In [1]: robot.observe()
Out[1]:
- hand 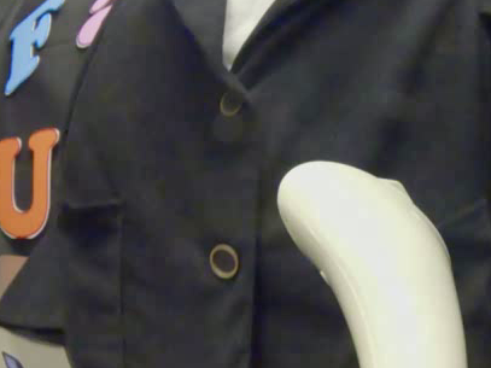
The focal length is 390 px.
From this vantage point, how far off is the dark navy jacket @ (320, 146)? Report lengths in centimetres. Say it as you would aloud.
twenty-seven centimetres
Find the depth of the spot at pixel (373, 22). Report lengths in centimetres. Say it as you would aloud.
twenty-eight centimetres
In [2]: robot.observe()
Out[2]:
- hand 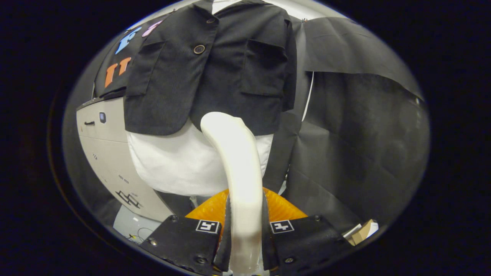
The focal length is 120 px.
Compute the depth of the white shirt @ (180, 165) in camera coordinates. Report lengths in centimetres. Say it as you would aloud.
twenty-three centimetres
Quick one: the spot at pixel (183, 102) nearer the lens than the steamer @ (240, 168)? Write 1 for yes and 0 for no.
0
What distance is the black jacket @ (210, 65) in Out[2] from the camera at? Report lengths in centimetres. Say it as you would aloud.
nineteen centimetres
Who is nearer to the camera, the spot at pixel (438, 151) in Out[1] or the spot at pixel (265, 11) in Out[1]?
the spot at pixel (438, 151) in Out[1]
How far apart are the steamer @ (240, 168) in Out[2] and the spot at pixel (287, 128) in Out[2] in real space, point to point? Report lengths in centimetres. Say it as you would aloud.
seventy-three centimetres
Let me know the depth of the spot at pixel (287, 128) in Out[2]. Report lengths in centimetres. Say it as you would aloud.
seventy-eight centimetres
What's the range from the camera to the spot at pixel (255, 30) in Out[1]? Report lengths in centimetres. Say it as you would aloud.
thirty centimetres
